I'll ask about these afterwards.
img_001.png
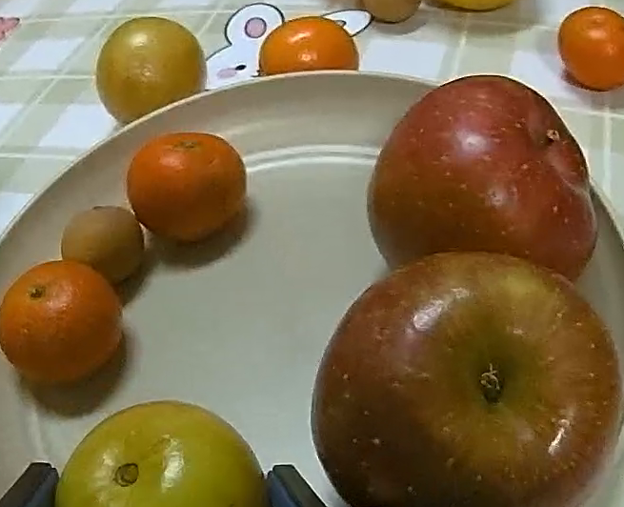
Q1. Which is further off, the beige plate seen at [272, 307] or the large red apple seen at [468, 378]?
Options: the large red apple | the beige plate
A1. the beige plate

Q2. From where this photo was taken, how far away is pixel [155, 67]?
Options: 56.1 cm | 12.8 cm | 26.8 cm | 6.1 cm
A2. 26.8 cm

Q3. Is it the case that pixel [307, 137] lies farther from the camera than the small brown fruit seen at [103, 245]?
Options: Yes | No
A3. Yes

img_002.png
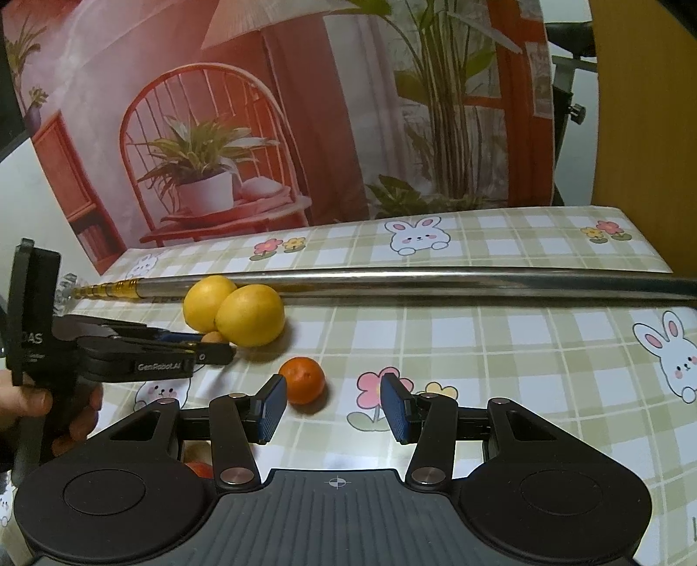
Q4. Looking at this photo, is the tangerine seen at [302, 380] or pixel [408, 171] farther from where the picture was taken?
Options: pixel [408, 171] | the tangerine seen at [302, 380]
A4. pixel [408, 171]

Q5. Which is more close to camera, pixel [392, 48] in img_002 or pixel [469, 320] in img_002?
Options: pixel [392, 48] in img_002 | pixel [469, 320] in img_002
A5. pixel [469, 320] in img_002

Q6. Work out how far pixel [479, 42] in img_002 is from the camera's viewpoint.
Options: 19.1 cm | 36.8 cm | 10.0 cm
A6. 36.8 cm

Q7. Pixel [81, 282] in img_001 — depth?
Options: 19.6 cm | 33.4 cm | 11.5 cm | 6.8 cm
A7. 19.6 cm

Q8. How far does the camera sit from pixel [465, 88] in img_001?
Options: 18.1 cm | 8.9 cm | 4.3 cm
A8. 18.1 cm

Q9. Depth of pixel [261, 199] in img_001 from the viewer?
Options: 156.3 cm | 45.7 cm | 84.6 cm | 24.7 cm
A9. 24.7 cm

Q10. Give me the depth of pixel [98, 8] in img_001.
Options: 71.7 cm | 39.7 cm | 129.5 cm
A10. 39.7 cm

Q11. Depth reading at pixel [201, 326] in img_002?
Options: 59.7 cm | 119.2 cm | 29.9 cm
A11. 29.9 cm

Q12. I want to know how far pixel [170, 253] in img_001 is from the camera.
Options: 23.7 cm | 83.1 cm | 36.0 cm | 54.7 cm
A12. 23.7 cm

